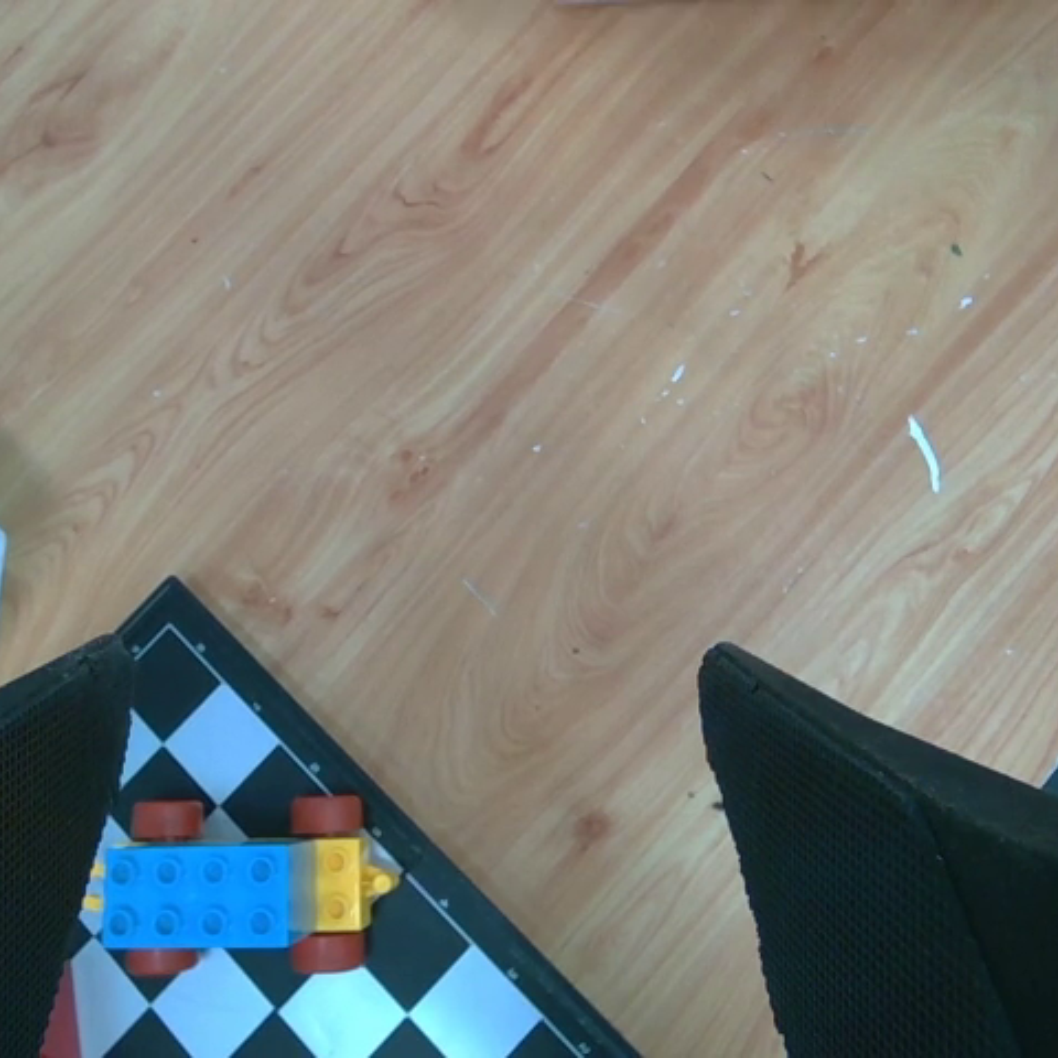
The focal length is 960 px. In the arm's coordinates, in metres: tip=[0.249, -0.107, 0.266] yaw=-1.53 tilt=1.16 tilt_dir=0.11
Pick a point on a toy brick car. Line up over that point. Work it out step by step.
Toy brick car: pixel (201, 893)
Where the gripper would land: (524, 757)
Offset right in the picture ≈ -0.099 m
Offset up in the picture ≈ -0.050 m
Picture right, in the arm's axes = (cos(yaw), sin(yaw)) = (cos(-1.53), sin(-1.53)) = (0.041, -0.999)
Picture up, in the arm's axes = (-sin(yaw), cos(yaw)) = (0.999, 0.041)
Move = offset right × picture right + offset up × picture up = -0.099 × (0.041, -0.999) + (-0.050) × (0.999, 0.041) = (-0.054, 0.097) m
Goal = tip + move = (0.249, -0.107) + (-0.054, 0.097) = (0.195, -0.010) m
Length of the move = √((-0.054)² + 0.097²) = 0.111 m
Lined up before moving (within 0.02 m)? 0.111 ≥ 0.02, so no
